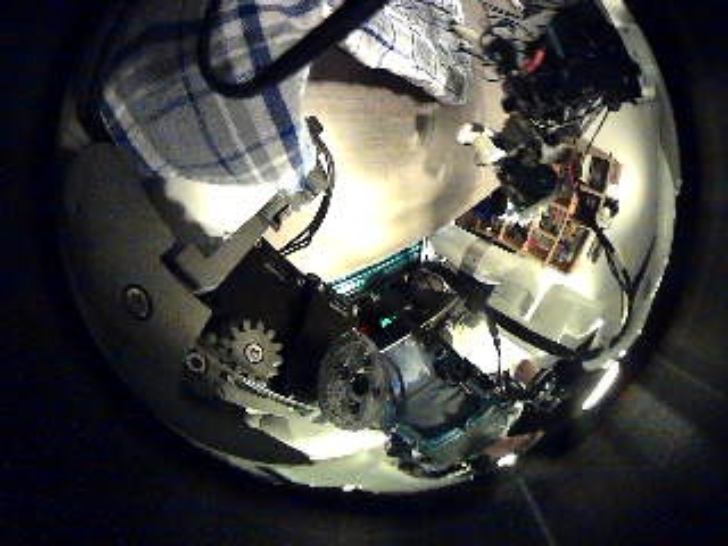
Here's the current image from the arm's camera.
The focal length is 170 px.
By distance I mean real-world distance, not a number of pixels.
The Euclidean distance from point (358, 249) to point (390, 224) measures six centimetres.
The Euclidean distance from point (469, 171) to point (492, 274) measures twenty-four centimetres.
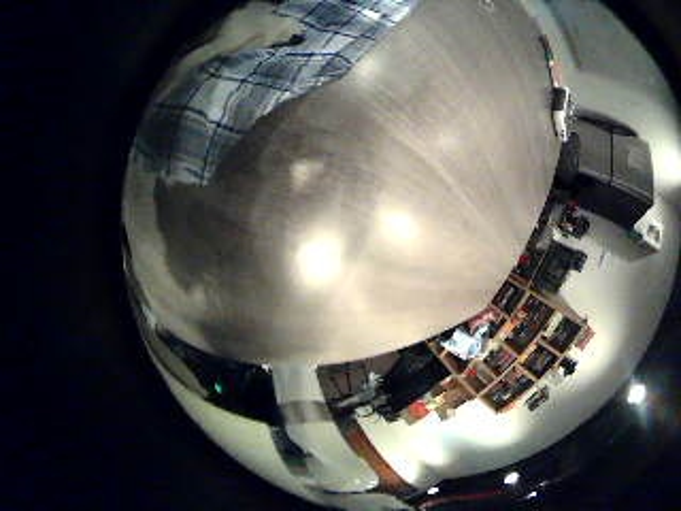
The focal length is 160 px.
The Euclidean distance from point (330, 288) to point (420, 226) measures eleven centimetres.
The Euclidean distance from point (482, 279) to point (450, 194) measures twenty-seven centimetres.
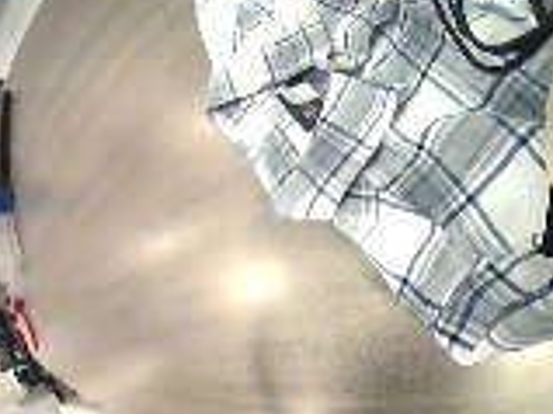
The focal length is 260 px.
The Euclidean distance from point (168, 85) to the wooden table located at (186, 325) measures twenty-five centimetres.
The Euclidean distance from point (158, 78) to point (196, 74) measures six centimetres.
